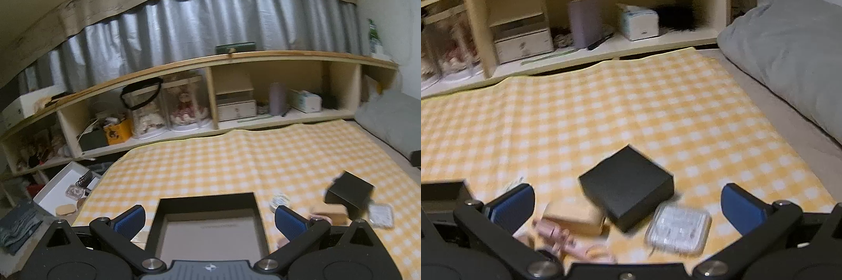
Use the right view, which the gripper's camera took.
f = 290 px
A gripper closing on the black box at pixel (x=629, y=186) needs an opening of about 4.0 inches.
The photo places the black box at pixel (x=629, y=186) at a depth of 15.0 inches.
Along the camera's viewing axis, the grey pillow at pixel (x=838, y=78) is 17.7 inches out.
